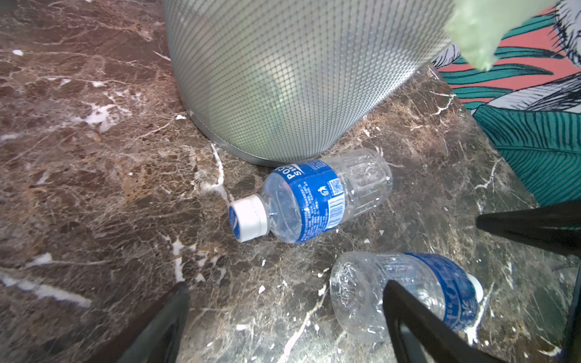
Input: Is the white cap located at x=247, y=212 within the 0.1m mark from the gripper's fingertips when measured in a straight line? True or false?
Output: True
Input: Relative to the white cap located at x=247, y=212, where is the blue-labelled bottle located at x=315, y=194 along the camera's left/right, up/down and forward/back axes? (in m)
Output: 0.051m right, 0.011m up, 0.009m forward
